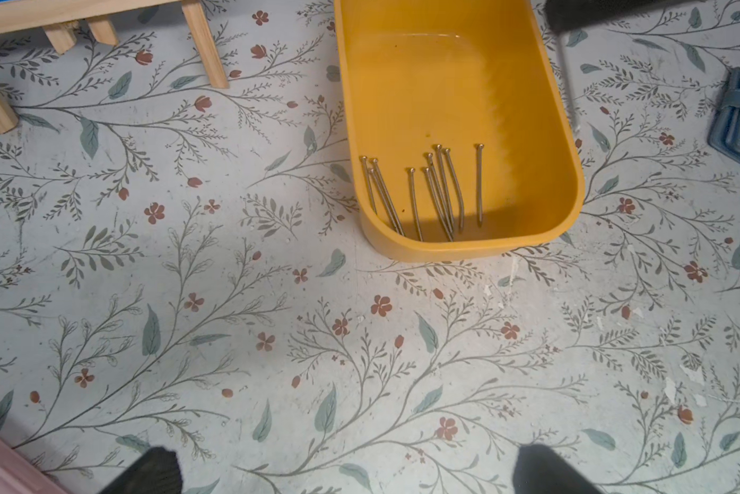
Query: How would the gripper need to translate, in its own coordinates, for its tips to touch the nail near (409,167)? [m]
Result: Right: 0.058 m, up: 0.015 m and forward: 0.255 m
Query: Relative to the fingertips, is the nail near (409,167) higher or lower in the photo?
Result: Higher
